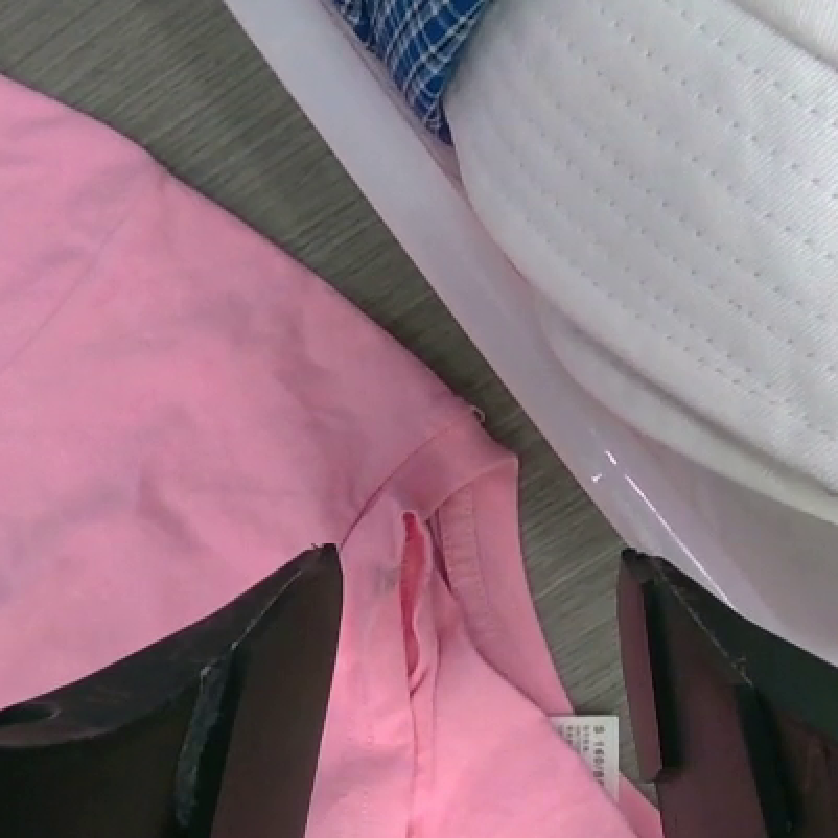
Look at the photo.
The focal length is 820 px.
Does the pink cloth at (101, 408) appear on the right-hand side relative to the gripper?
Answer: Nope
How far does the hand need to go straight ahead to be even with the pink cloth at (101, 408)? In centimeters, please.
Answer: 9.6
